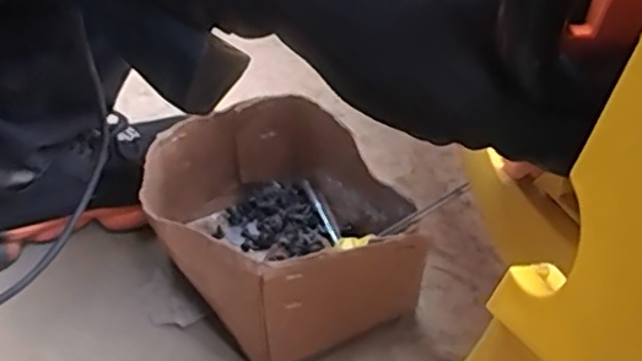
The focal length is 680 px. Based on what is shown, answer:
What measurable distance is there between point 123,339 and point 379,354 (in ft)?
0.63

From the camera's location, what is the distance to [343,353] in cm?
49.7

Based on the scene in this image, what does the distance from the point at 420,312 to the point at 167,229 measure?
0.658ft

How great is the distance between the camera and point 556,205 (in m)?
0.25

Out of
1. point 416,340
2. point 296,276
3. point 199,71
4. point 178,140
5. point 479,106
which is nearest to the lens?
point 479,106

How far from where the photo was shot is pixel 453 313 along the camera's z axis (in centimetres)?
52.3

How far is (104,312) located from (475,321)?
11.37 inches

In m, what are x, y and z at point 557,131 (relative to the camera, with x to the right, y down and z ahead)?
(0.075, -0.015, 0.213)

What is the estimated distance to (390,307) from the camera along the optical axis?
0.50 m

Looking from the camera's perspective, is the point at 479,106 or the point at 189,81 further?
the point at 189,81

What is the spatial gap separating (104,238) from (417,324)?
0.914 ft

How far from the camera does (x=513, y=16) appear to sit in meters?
0.19

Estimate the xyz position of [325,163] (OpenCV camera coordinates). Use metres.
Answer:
(0.004, -0.014, 0.597)

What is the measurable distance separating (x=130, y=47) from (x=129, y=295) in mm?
330

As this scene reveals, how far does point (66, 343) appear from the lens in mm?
519

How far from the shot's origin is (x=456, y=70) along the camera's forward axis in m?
0.21

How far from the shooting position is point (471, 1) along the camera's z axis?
19.9cm

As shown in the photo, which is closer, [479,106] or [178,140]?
[479,106]

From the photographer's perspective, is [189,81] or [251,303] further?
[251,303]

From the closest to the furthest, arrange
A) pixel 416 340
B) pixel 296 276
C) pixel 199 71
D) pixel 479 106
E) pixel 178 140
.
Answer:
1. pixel 479 106
2. pixel 199 71
3. pixel 296 276
4. pixel 416 340
5. pixel 178 140

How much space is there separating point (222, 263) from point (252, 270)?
0.089 feet

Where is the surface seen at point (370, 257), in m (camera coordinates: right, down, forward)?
(0.032, 0.050, 0.446)

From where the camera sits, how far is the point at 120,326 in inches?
20.76
